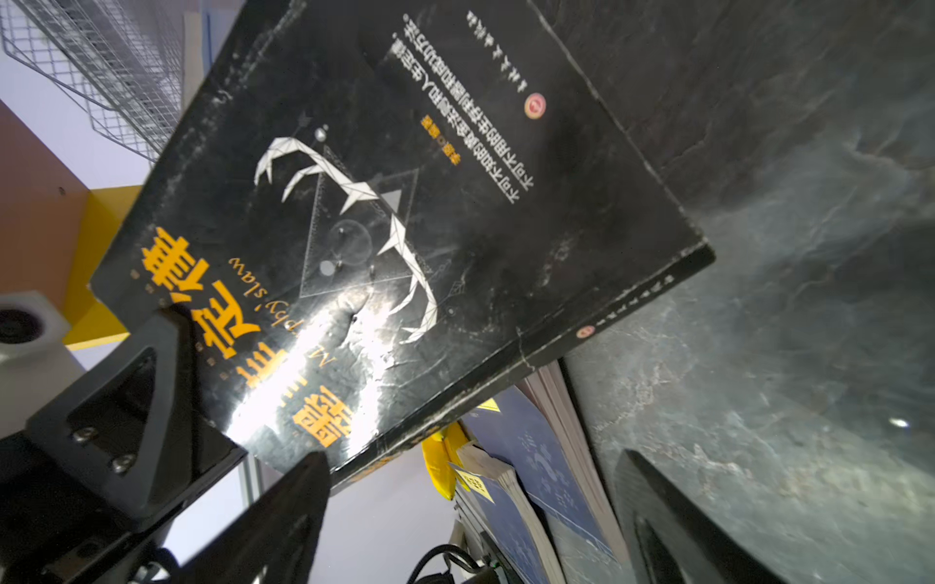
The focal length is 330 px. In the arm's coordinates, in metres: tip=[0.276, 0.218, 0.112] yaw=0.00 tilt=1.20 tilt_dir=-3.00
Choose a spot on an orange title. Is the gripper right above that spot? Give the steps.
Orange title: at (226, 329)
Where the gripper would land: (707, 366)
Gap right in the picture ≈ -0.088 m
Gap up in the picture ≈ 0.001 m
Picture right, in the arm's axes = (cos(yaw), sin(yaw)) = (cos(0.00), sin(0.00)) = (1.000, 0.000)
Picture up, in the arm's axes = (-sin(yaw), cos(yaw)) = (0.000, 1.000)
Move = gap right × picture right + gap up × picture up = -0.088 × (1.000, 0.000) + 0.001 × (0.000, 1.000) = (-0.088, 0.001) m
Target = tip + move = (0.276, 0.218) + (-0.088, 0.001) = (0.188, 0.219) m
Length of the move = √((-0.088)² + 0.001²) = 0.088 m
Lined up (within 0.02 m)? 0.088 ≥ 0.02, so no
